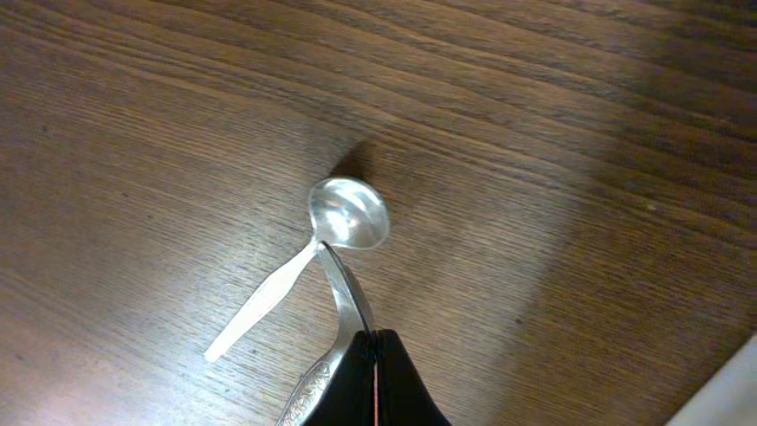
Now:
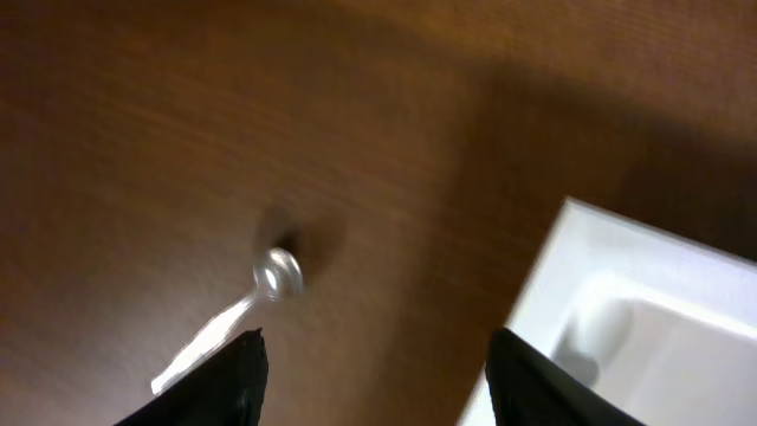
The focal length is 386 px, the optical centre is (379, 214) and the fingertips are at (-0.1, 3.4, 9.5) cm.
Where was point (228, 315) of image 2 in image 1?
[283, 271]
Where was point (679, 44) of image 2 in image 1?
out of view
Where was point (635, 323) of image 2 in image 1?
out of view
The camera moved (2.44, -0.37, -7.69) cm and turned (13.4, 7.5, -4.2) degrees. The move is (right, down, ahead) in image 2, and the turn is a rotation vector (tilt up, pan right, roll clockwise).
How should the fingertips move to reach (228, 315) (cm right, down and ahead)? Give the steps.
Match in image 1: (283, 271)
Lens distortion: small
Corrected for the turn = (283, 271) rotated by (-13.4, -7.5, 4.2) degrees = (211, 363)
Shift in y = 363 - 315 = 48 px
Pixels from centre = 363 - 214 = 149 px
Depth = (focal length * move down - pixels from centre * move ahead) / shift = (386 * (-0.37) - 149 * (-7.69)) / 48 = (-142.82 - (-1145.81)) / 48 = 1002.99 / 48 = 20.9 cm
Right of the camera = (x - centre x) * depth / focal length = (228 - 379) * 20.9 / 386 = -8.2 cm
Down from the camera = (y - centre y) * depth / focal length = (315 - 214) * 20.9 / 386 = 5.5 cm
Offset = (right, down, depth) - fingertips = (-8.2, 5.5, 20.9) - (-0.1, 3.4, 9.5) = (-8.1, 2.1, 11.4) cm
Between the fingers? no
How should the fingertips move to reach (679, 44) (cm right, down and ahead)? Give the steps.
Match in image 1: out of view, so can't triangulate
Depth: about 14.9 cm
Right of the camera: about 11.8 cm
Down from the camera: about -6.7 cm
Offset = (right, down, depth) - fingertips = (11.8, -6.7, 14.9) - (-0.1, 3.4, 9.5) = (11.9, -10.1, 5.4) cm
Between the fingers? no
